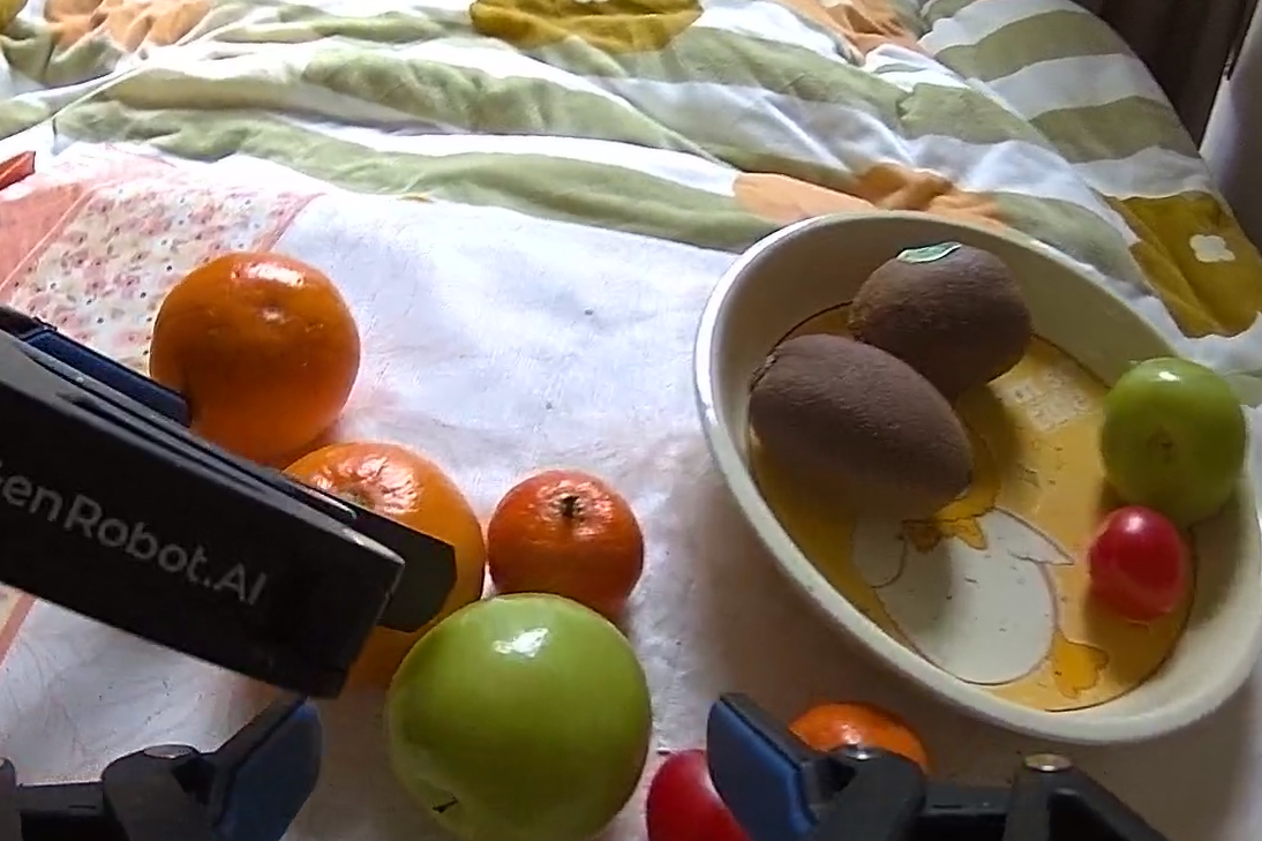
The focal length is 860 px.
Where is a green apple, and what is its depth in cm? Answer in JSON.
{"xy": [517, 710], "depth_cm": 12.0}
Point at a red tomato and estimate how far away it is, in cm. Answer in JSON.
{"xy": [1139, 553], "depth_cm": 19.4}
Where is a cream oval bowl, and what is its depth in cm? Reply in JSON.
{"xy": [798, 272], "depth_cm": 26.9}
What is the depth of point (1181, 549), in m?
0.190
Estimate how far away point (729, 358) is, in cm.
24.1
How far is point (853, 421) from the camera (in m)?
0.211
